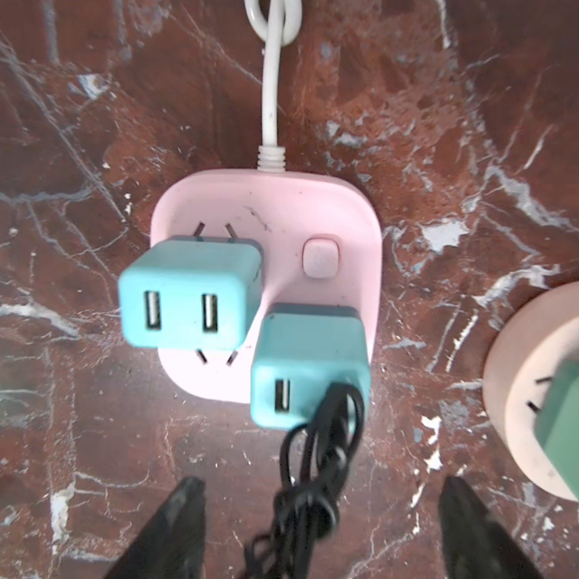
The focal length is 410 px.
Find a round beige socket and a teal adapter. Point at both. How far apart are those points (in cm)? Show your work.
Round beige socket: at (526, 347), depth ≈ 18.9 cm
Teal adapter: at (303, 353), depth ≈ 14.1 cm
Difference in the image plane ≈ 10.1 cm
Depth difference = 18.9 - 14.1 = 4.8 cm
Distance = √(difference in the image plane² + depth difference²) = √(10.1² + 4.8²) = 11.2 cm
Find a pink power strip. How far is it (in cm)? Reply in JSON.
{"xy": [349, 216], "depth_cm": 16.9}
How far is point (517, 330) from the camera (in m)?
0.201
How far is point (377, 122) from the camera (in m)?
0.187
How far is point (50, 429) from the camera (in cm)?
23.3
